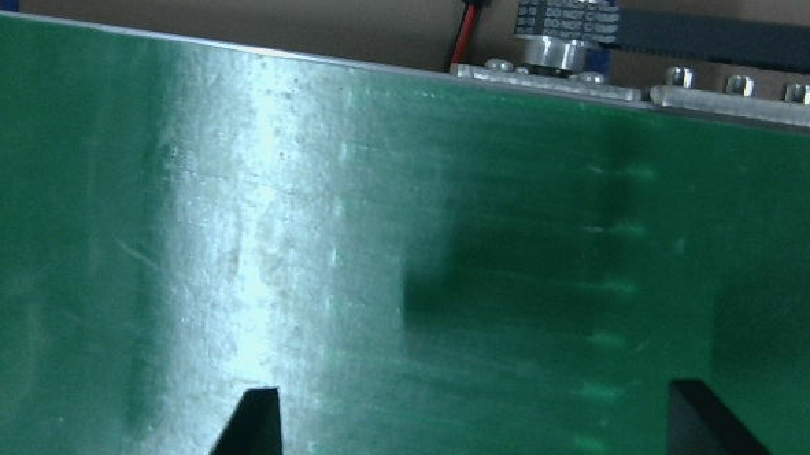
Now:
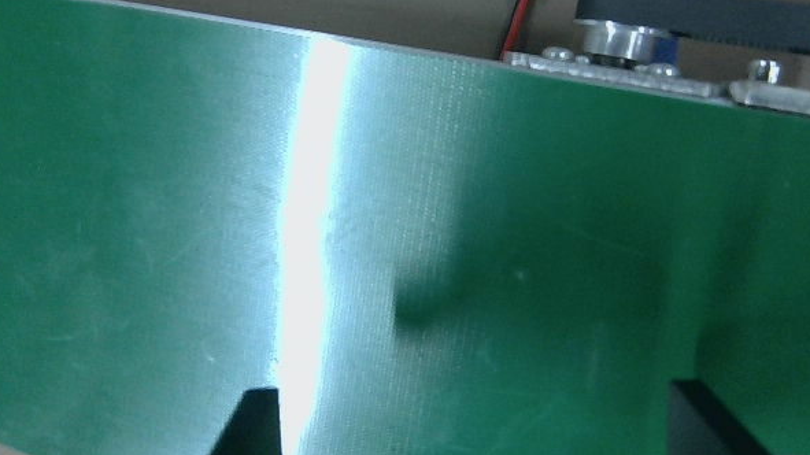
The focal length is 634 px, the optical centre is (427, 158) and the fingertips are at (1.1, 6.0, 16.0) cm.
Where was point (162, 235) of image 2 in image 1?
[130, 243]
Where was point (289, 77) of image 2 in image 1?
[254, 93]
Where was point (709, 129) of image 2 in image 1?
[634, 130]
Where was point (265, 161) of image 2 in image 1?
[233, 172]
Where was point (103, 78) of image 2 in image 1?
[67, 97]
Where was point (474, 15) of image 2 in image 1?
[423, 32]
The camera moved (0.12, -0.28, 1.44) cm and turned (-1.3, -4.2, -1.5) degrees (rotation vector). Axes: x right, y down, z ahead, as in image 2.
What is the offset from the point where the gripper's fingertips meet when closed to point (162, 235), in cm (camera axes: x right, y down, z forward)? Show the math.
Match in image 1: (130, 243)
Lens distortion: small
Corrected for the turn = (130, 243) rotated by (1.3, 4.2, 1.5) degrees = (184, 219)
Parallax in x = 184 - 162 = 22 px
Pixels from centre = 184 - 427 = -243 px
Depth = (focal length * move right - pixels from centre * move ahead) / parallax = (634 * 0.12 - (-243) * 1.44) / 22 = (76.08 - (-349.92)) / 22 = 426 / 22 = 19.4 cm
Right of the camera = (x - centre x) * depth / focal length = (162 - 427) * 19.4 / 634 = -8.1 cm
Down from the camera = (y - centre y) * depth / focal length = (235 - 158) * 19.4 / 634 = 2.4 cm
Offset = (right, down, depth) - fingertips = (-8.1, 2.4, 19.4) - (1.1, 6.0, 16.0) = (-9.2, -3.6, 3.4) cm
Between the fingers? no
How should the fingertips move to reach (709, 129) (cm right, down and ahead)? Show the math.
Match in image 1: (634, 130)
Lens distortion: small
Corrected for the turn = (634, 130) rotated by (1.3, 4.2, 1.5) degrees = (688, 121)
Parallax in x = 688 - 709 = -21 px
Pixels from centre = 688 - 427 = 261 px
Depth = (focal length * move right - pixels from centre * move ahead) / parallax = (634 * 0.12 - 261 * 1.44) / (-21) = (76.08 - 375.84) / (-21) = -299.76 / (-21) = 14.3 cm
Right of the camera = (x - centre x) * depth / focal length = (709 - 427) * 14.3 / 634 = 6.4 cm
Down from the camera = (y - centre y) * depth / focal length = (129 - 158) * 14.3 / 634 = -0.7 cm
Offset = (right, down, depth) - fingertips = (6.4, -0.7, 14.3) - (1.1, 6.0, 16.0) = (5.3, -6.7, -1.7) cm
Between the fingers? no
